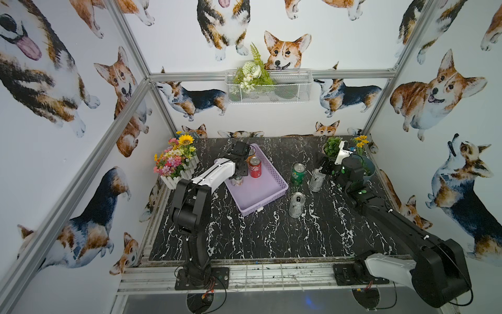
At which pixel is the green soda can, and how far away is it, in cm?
(297, 175), 95.5 cm
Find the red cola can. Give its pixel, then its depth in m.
(255, 162), 0.975 m
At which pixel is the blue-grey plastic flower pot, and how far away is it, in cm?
(369, 167), 96.8 cm
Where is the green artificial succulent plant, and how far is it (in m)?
(332, 147), 0.998 m
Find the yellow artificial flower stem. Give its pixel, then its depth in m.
(360, 140), 0.964 m
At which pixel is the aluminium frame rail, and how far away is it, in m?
(143, 280), 0.761 m
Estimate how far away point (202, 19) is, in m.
0.78
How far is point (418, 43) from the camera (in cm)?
82.9
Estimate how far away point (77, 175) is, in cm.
57.0
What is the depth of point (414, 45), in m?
0.84
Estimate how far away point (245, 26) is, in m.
0.81
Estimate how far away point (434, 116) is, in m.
0.77
